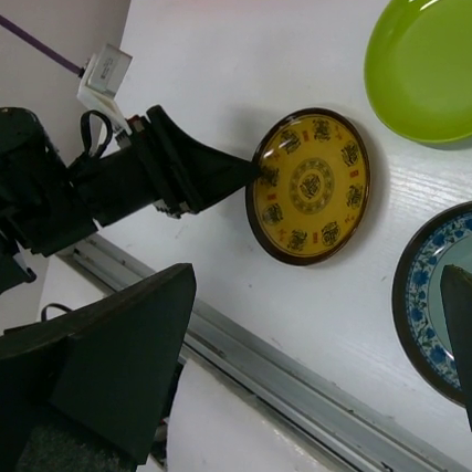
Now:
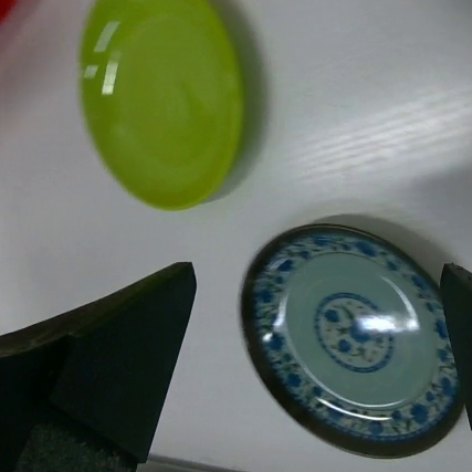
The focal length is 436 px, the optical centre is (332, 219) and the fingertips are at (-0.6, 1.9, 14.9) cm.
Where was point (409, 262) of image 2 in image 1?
out of view
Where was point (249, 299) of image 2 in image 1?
[425, 235]
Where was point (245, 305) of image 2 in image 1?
[419, 238]
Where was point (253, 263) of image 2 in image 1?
[450, 211]
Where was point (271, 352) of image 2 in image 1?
[412, 283]
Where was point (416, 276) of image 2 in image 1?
out of view
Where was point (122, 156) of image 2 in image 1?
[386, 71]
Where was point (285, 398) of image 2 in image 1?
[403, 324]
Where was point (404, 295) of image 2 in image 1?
out of view
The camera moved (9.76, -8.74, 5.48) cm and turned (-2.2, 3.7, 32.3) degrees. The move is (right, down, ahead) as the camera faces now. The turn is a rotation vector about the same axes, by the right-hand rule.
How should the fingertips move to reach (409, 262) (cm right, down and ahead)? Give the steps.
In image 1: out of view, so can't triangulate
Depth by eye: about 22.4 cm
Right of the camera = (x - centre x) * depth / focal length = (409 - 332) * 22.4 / 436 = 4.0 cm
Down from the camera = (y - centre y) * depth / focal length = (262 - 219) * 22.4 / 436 = 2.2 cm
Offset = (right, down, depth) - fingertips = (4.0, 2.2, 22.4) - (-0.6, 1.9, 14.9) = (4.6, 0.3, 7.5) cm
Between the fingers? no
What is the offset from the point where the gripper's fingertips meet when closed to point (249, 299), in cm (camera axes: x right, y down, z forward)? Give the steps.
In image 1: (425, 235)
Lens distortion: small
With the camera's turn undone = (425, 235) rotated by (2.2, -3.7, -32.3) degrees = (387, 175)
Disparity in x = 387 - 249 = 138 px
Pixels from centre = 387 - 332 = 55 px
Depth = (focal length * move right - pixels from centre * move ahead) / disparity = (436 * 9.76 - 55 * 5.48) / 138 = (4255.36 - 301.4) / 138 = 3953.96 / 138 = 28.7 cm
Right of the camera = (x - centre x) * depth / focal length = (249 - 332) * 28.7 / 436 = -5.5 cm
Down from the camera = (y - centre y) * depth / focal length = (299 - 219) * 28.7 / 436 = 5.3 cm
Offset = (right, down, depth) - fingertips = (-5.5, 5.3, 28.7) - (-0.6, 1.9, 14.9) = (-4.9, 3.4, 13.8) cm
Between the fingers? no
